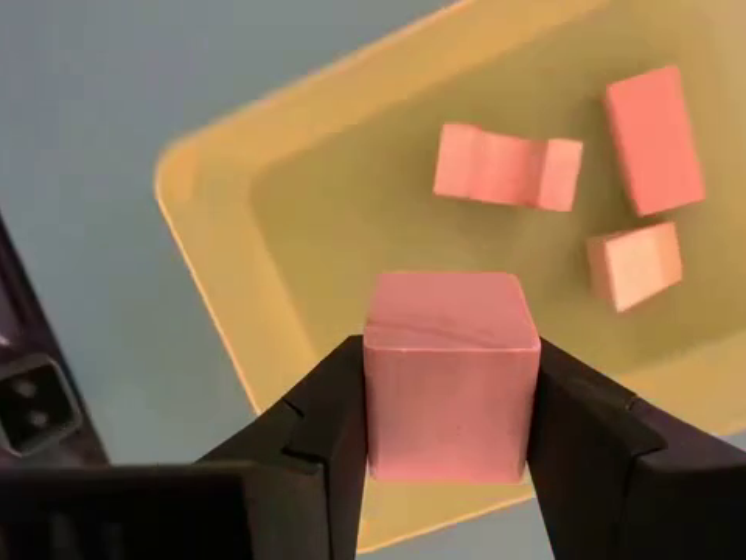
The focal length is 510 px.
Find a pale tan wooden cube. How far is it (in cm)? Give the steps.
Location: (637, 266)
Endpoints: (629, 233), (644, 301)
Span in pixels = √((644 - 629)² + (301 - 233)²) = 70 px
Real span ≈ 3.1 cm
Depth = focal length · real span / span in pixels = 510 · 3.1 / 70 = 22.6 cm
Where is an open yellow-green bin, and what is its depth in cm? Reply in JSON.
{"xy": [198, 187], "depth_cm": 22.8}
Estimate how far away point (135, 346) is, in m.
0.295
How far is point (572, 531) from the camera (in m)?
0.078
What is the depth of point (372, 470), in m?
0.094
